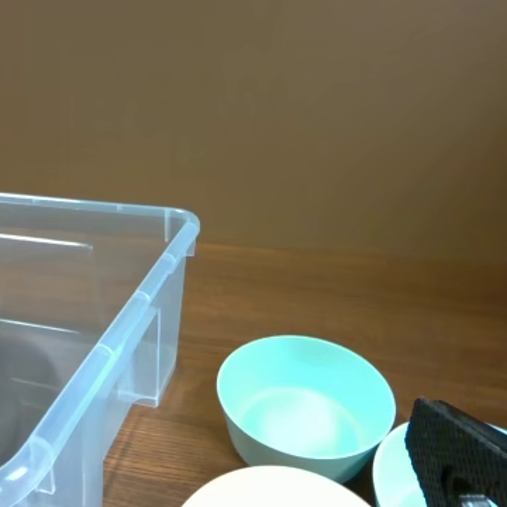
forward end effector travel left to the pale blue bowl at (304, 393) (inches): 8.4
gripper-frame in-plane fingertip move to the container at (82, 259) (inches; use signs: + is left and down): (4.2, 4.1)
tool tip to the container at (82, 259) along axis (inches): 11.6
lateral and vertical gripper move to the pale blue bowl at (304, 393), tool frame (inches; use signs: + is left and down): (-3.2, 7.2)
